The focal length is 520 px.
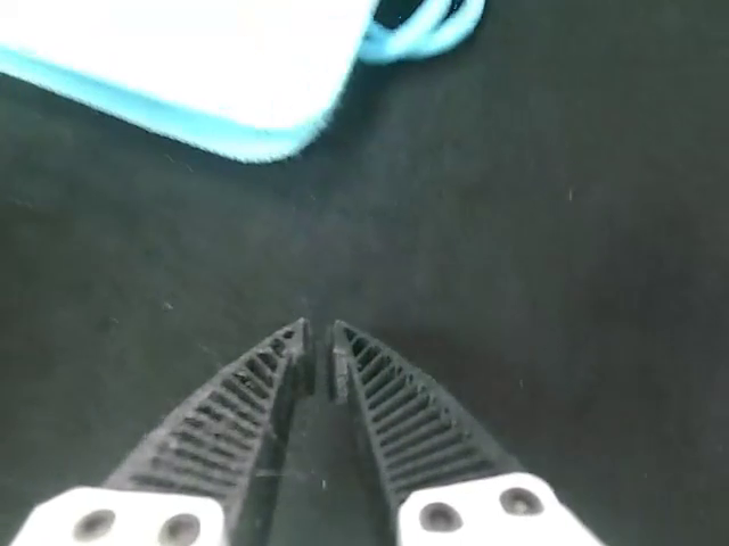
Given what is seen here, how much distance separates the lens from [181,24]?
0.18m

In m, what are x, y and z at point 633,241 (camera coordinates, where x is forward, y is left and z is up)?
(0.180, -0.096, 0.008)

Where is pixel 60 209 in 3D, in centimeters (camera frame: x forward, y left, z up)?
(16.9, 9.7, 1.8)

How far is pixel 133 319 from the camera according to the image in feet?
0.54

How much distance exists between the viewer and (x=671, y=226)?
183 millimetres

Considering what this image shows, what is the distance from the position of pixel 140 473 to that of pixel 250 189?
110mm

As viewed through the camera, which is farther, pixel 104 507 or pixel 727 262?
pixel 727 262

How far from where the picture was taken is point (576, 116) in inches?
7.44

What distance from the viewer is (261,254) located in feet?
0.56

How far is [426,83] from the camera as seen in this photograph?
0.19 metres

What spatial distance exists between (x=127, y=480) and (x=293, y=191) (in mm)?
113

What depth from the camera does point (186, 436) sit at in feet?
0.30

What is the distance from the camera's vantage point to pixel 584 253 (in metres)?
0.18

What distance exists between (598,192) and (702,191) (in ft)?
0.13

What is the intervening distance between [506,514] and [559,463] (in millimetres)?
99

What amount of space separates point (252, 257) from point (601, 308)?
0.12 m

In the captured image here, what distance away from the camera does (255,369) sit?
11.2 cm

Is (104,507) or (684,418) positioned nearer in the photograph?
(104,507)

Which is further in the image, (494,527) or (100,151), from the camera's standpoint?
(100,151)

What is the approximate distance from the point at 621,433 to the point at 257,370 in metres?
0.12

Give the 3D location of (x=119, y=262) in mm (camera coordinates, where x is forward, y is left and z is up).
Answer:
(167, 77, 1)
